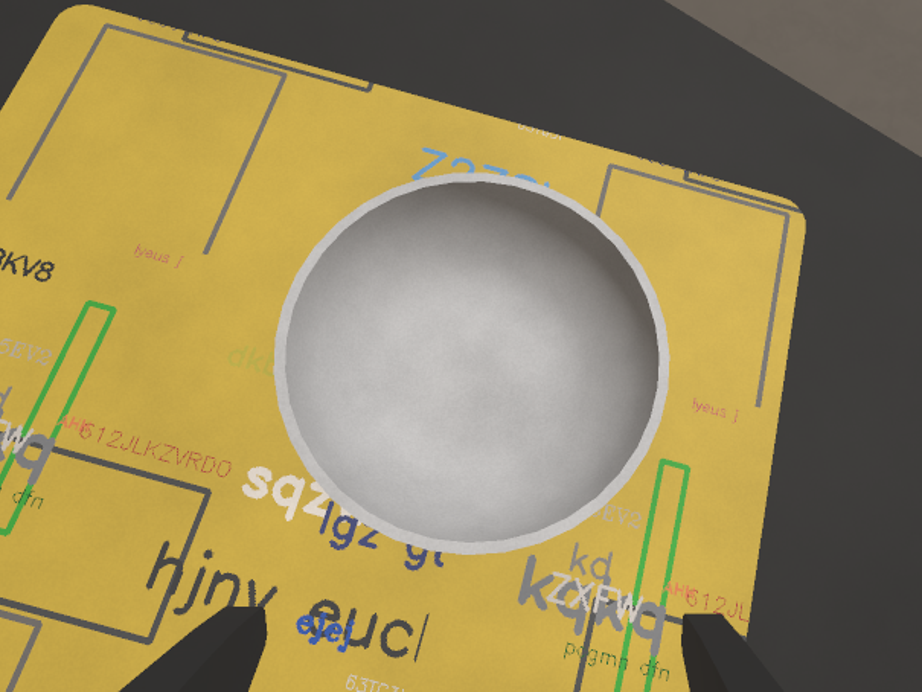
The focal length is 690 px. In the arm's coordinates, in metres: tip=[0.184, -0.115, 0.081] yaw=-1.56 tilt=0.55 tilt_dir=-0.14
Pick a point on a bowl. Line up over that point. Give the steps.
Bowl: pixel (471, 363)
Where the gripper would land: (469, 592)
Gap right in the picture ≈ -0.002 m
Gap up in the picture ≈ 0.069 m
Picture right, in the arm's axes = (cos(yaw), sin(yaw)) = (cos(-1.56), sin(-1.56)) = (0.011, -1.000)
Picture up, in the arm's axes = (-sin(yaw), cos(yaw)) = (1.000, 0.011)
Move = gap right * picture right + gap up * picture up = -0.002 * (0.011, -1.000) + 0.069 * (1.000, 0.011) = (0.069, 0.003) m
New position = tip + move = (0.184, -0.115) + (0.069, 0.003) = (0.253, -0.112) m
Distance to move = sqrt(0.069^2 + 0.003^2) = 0.069 m
Lined up already (within 0.02 m)? 0.069 >= 0.02, so no
